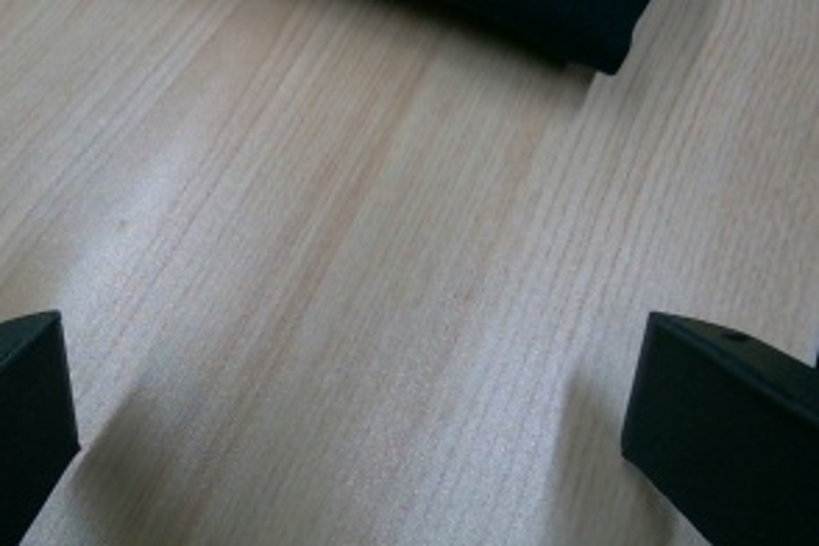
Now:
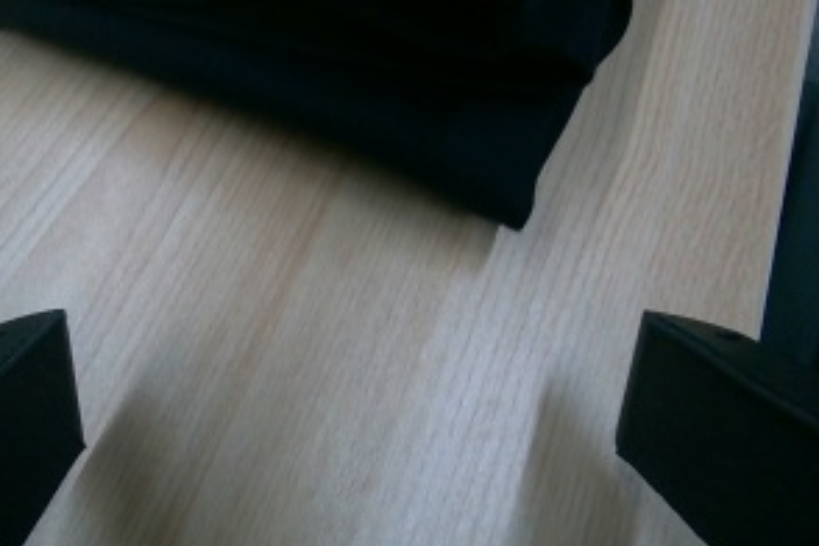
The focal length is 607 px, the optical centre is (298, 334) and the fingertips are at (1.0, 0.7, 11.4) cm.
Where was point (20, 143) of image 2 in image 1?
[146, 12]
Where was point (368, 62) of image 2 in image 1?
out of view
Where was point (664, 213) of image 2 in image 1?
[754, 74]
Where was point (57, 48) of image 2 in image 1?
out of view
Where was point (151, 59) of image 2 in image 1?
out of view
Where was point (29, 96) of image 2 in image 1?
out of view
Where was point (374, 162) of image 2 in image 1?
[471, 30]
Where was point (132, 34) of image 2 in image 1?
out of view
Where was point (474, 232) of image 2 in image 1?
[568, 88]
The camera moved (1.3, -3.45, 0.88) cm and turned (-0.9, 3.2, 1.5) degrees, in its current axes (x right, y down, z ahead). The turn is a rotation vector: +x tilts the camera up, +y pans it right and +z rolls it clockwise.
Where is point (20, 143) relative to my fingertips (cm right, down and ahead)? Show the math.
Same point in image 1: (146, 12)
Lens distortion: small
With the camera's turn undone = (146, 12) rotated by (0.9, -3.2, -1.5) degrees = (99, -1)
Disparity in y = -1 - 143 = -144 px
Pixels from centre = -1 - 334 = -335 px
Depth = (focal length * move down - pixels from centre * move ahead) / disparity = (607 * (-3.45) - (-335) * 0.88) / (-144) = (-2094.15 - (-294.8)) / (-144) = -1799.35 / (-144) = 12.5 cm
Right of the camera = (x - centre x) * depth / focal length = (20 - 298) * 12.5 / 607 = -5.7 cm
Down from the camera = (y - centre y) * depth / focal length = (143 - 334) * 12.5 / 607 = -3.9 cm
From the fingertips = (right, down, depth) - fingertips = (-5.7, -3.9, 12.5) - (1.0, 0.7, 11.4) = (-6.7, -4.6, 1.1) cm
Between the fingers? no
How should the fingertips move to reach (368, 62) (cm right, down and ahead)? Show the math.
Same point in image 1: out of view, so can't triangulate
Estimated depth ~ 11.0 cm
Right of the camera = (x - centre x) * depth / focal length = (368 - 298) * 11.0 / 607 = 1.3 cm
Down from the camera = (y - centre y) * depth / focal length = (62 - 334) * 11.0 / 607 = -4.9 cm
From the fingertips = (right, down, depth) - fingertips = (1.3, -4.9, 11.0) - (1.0, 0.7, 11.4) = (0.3, -5.6, -0.4) cm
Between the fingers? no
